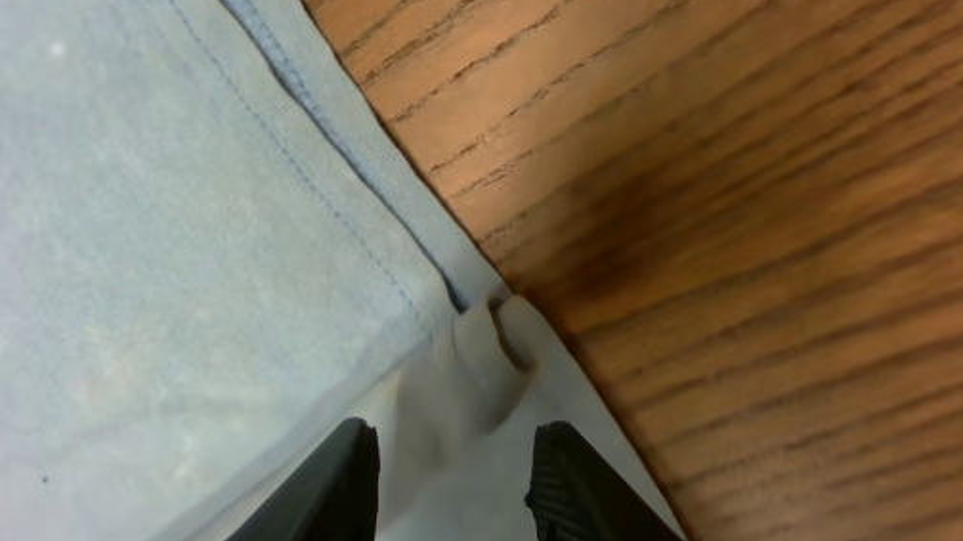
Gripper needs to go left or right to reach the fabric at x=163, y=259? Format: JSON Answer: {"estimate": "left"}
Guess how far the fabric at x=163, y=259 is from the lens. [cm] No need to be exact. Format: JSON Answer: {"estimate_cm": 14}
